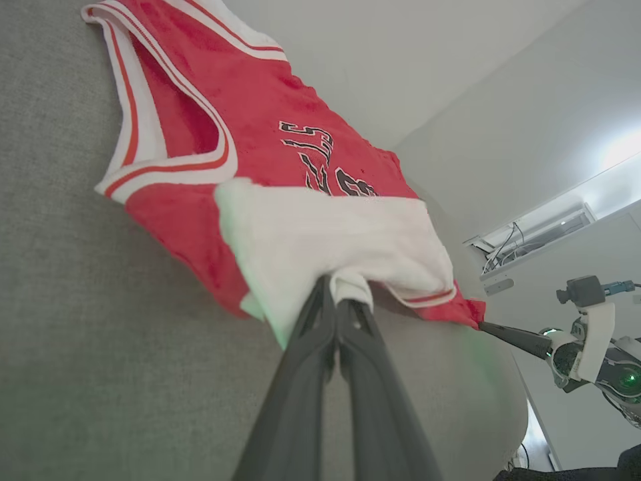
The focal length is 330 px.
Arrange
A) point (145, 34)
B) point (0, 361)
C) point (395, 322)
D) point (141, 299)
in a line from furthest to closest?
point (395, 322)
point (145, 34)
point (141, 299)
point (0, 361)

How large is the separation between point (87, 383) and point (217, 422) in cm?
6.0

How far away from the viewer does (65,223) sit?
0.151m

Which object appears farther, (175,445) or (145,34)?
(145,34)

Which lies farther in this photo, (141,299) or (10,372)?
(141,299)

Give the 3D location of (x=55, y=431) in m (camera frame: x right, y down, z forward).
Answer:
(-0.096, 0.069, 0.117)

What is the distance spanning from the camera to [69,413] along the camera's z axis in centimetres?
12.2

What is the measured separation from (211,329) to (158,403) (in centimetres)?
4.3

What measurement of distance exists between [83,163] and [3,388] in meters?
0.107

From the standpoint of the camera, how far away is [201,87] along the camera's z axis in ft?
0.814

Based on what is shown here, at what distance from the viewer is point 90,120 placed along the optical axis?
0.607 ft

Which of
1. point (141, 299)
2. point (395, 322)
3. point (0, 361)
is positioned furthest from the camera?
point (395, 322)

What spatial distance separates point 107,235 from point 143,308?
40 mm

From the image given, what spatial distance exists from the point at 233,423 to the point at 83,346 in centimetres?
7.7

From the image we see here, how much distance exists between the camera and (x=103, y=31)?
9.03 inches

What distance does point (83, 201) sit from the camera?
0.161 m

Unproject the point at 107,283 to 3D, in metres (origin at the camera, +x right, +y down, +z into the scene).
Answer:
(-0.096, 0.020, 0.151)

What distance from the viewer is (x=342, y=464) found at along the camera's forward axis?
20.1cm

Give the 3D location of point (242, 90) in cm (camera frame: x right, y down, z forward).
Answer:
(-6.5, -12.5, 28.1)

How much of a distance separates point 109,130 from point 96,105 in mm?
18

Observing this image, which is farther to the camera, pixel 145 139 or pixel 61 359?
pixel 145 139

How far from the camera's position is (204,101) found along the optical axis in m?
0.234

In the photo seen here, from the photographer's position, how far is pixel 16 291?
0.127 meters
